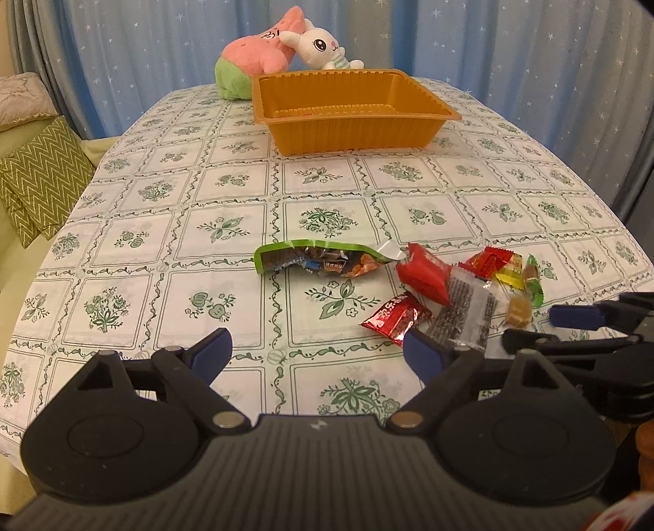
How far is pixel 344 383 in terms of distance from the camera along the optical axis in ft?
0.59

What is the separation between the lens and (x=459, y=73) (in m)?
0.75

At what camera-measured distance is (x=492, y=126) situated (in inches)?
19.03

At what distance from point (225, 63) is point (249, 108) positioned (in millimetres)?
117

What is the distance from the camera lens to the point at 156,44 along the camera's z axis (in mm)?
744

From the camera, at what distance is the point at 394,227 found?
279 mm

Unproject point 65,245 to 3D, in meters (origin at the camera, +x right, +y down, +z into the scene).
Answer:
(-0.293, -0.015, 0.263)

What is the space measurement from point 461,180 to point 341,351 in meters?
0.27

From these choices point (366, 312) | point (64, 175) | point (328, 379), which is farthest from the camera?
point (64, 175)

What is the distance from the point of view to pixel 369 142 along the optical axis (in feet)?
1.23

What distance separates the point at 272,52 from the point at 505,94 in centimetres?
76.7

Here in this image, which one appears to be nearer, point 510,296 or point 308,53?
point 510,296

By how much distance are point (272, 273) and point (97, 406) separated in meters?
0.19

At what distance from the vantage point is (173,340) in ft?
0.65

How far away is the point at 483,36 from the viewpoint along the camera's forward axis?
0.66 metres

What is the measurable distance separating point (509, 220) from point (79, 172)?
4.295 ft

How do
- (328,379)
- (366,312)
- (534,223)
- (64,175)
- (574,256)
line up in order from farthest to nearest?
(64,175) → (534,223) → (574,256) → (366,312) → (328,379)

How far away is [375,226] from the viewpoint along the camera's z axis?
0.28m

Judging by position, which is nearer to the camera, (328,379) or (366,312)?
(328,379)

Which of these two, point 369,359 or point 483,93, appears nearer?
point 369,359

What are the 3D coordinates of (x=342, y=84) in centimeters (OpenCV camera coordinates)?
(4.1, -30.0, 46.4)

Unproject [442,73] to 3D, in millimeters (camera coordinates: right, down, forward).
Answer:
(382, -569, 757)

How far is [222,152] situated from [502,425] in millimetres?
421
